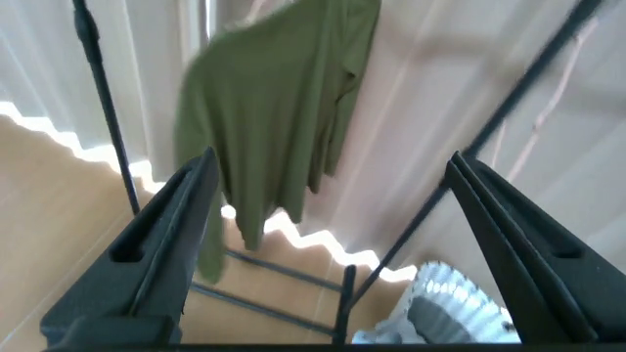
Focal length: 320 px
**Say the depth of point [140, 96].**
0.859 m.

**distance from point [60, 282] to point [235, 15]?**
0.895 m.

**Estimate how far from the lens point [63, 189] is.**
1.041 m.

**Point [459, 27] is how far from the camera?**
0.600 m.

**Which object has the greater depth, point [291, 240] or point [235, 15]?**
Point [291, 240].

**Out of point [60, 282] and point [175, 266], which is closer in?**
Point [175, 266].

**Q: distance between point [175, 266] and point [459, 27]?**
0.669 m.

